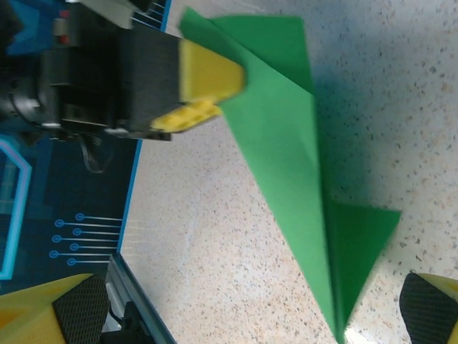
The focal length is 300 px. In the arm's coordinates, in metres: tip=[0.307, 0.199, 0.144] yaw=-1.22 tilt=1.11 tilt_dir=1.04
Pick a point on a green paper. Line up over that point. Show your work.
Green paper: pixel (280, 119)
Where the gripper would land: (441, 279)
Gap right in the picture ≈ -0.035 m
Gap up in the picture ≈ 0.088 m
Picture right, in the arm's axes = (cos(yaw), sin(yaw)) = (cos(-1.22), sin(-1.22)) = (0.344, -0.939)
Picture up, in the arm's axes = (-sin(yaw), cos(yaw)) = (0.939, 0.344)
Move = gap right × picture right + gap up × picture up = -0.035 × (0.344, -0.939) + 0.088 × (0.939, 0.344) = (0.071, 0.063) m
Target = tip + move = (0.307, 0.199) + (0.071, 0.063) = (0.378, 0.262) m
Length of the move = √(0.071² + 0.063²) = 0.095 m
Lined up before the move (within 0.02 m)? 0.095 ≥ 0.02, so no
